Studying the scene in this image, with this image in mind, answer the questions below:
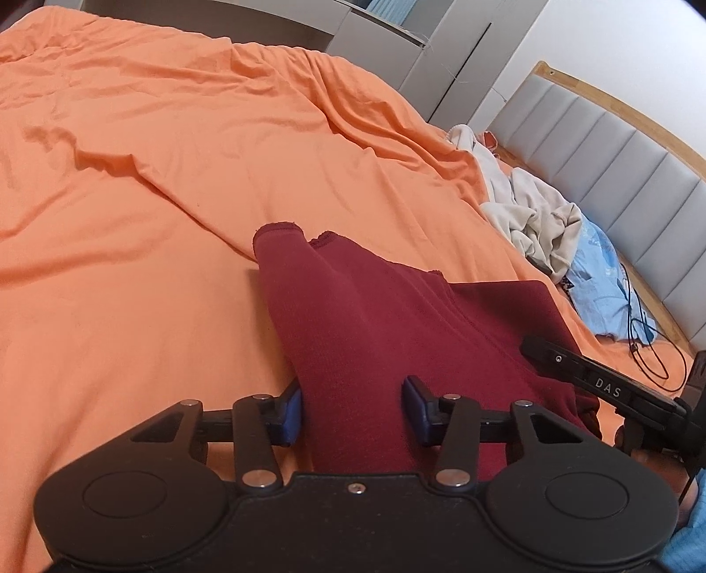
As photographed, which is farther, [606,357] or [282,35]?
[282,35]

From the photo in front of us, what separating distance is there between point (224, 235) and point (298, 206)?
0.389ft

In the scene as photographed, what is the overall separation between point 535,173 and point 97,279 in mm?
1418

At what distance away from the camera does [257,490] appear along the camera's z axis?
57 mm

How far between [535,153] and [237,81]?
3.814 feet

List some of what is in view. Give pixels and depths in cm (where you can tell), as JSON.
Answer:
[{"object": "dark red garment", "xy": [366, 326], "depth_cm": 16.3}, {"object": "black cable", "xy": [648, 348]}, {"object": "grey padded headboard", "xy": [618, 149], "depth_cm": 82.4}, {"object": "orange bedsheet", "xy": [176, 154], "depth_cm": 31.0}]

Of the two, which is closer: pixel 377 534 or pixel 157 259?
pixel 377 534

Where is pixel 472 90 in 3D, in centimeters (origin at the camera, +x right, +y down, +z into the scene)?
(70.2, -131.7, 163.8)

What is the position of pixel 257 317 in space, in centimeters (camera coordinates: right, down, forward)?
(-6.8, 0.9, 21.6)

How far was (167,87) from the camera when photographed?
1.483ft

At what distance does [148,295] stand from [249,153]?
0.943 ft

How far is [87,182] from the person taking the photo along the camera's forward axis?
0.747 ft

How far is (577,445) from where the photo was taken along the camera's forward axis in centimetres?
6.3

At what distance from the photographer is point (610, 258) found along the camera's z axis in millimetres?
639

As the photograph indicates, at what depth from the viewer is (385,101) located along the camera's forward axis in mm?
705

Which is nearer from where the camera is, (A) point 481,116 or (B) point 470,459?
(B) point 470,459

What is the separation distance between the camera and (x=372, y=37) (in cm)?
128.4

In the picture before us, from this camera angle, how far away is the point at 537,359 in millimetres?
222
